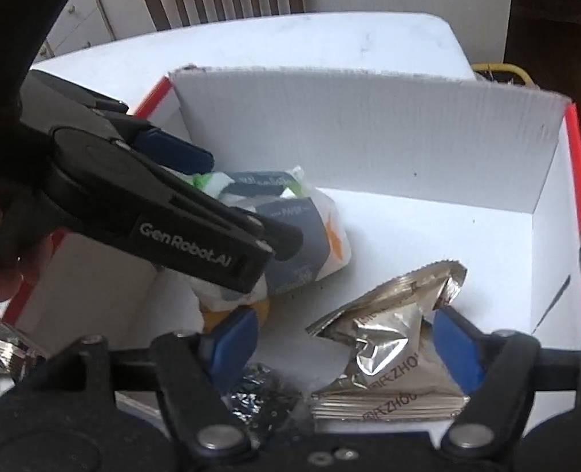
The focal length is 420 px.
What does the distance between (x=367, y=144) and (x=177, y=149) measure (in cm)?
12.8

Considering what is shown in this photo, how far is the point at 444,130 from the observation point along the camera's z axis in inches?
9.95

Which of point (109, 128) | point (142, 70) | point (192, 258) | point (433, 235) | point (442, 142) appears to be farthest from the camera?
point (142, 70)

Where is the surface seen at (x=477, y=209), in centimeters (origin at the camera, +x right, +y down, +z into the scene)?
(13.8, -1.9, 29.5)

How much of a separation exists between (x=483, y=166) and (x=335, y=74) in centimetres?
11.7

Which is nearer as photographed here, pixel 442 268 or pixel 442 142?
pixel 442 268

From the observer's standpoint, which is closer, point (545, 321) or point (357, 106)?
point (545, 321)

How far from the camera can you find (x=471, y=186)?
0.282 meters

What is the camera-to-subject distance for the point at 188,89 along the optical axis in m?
0.296

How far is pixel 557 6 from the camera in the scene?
1824 millimetres

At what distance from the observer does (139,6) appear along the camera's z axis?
1173 mm

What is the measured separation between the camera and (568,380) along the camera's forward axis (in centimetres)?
7.6

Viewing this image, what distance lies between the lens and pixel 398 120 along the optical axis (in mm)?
260

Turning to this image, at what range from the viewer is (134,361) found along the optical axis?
0.291ft

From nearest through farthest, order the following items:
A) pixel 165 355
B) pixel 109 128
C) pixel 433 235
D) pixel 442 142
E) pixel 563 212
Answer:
pixel 165 355 → pixel 109 128 → pixel 563 212 → pixel 442 142 → pixel 433 235

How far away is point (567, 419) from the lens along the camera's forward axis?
5.2 cm

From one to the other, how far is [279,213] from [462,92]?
12.9cm

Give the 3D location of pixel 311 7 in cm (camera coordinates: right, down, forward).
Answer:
(4.6, -66.8, 112.7)

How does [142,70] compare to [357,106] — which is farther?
[142,70]

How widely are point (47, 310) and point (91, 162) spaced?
0.139 m

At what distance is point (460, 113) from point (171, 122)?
0.204 m

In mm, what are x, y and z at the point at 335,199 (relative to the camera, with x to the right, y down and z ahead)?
(35, -29, 330)

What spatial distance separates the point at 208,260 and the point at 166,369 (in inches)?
2.54
